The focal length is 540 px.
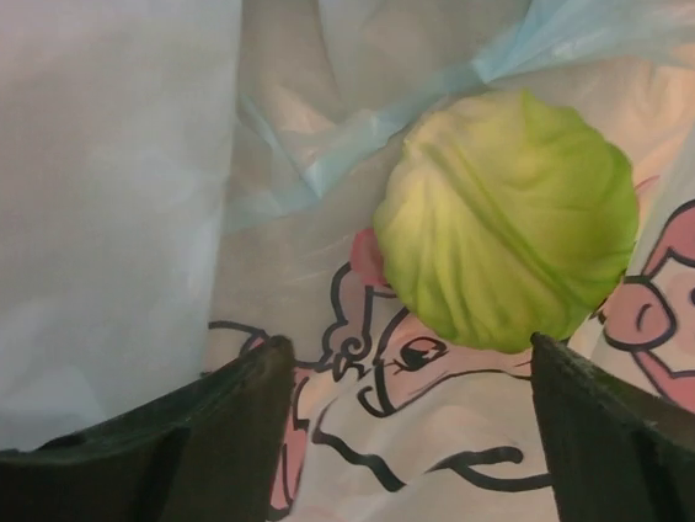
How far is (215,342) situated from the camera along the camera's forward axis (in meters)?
0.254

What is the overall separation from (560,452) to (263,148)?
162 millimetres

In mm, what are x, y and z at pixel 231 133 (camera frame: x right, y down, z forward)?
(-45, -51, 220)

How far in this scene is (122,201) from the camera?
0.732ft

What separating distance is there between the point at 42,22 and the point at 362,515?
25.4 centimetres

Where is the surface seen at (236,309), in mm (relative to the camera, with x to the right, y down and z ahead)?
(-49, 22, 249)

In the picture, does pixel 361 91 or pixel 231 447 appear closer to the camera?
pixel 231 447

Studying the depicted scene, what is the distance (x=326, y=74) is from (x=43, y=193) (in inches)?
4.61

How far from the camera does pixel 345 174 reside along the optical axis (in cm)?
23.4

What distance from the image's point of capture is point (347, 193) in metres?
0.237

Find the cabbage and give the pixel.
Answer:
(507, 236)

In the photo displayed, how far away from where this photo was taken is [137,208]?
0.225 meters

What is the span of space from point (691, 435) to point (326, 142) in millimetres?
182

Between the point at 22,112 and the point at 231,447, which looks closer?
the point at 231,447

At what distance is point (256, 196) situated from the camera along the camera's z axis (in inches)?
9.10

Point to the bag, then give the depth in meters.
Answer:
[58, 175], 0.215 meters

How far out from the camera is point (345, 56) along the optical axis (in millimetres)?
215

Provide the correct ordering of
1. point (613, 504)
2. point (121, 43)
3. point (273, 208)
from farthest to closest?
point (273, 208)
point (121, 43)
point (613, 504)

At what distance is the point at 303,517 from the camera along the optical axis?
0.941 feet
